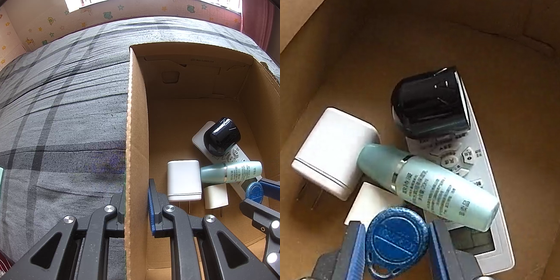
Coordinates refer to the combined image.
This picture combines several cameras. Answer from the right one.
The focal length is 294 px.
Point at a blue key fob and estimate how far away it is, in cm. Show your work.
Pixel: (398, 241)
Opposite edges: (397, 206), (397, 276)
Span in the image = 276 - 206 = 70 px
True span ≈ 3.0 cm
Distance from the camera = focal length · true span / span in the image = 294 · 3.0 / 70 = 12.6 cm
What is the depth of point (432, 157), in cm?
18.6
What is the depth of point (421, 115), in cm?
15.7
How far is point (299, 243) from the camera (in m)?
0.19
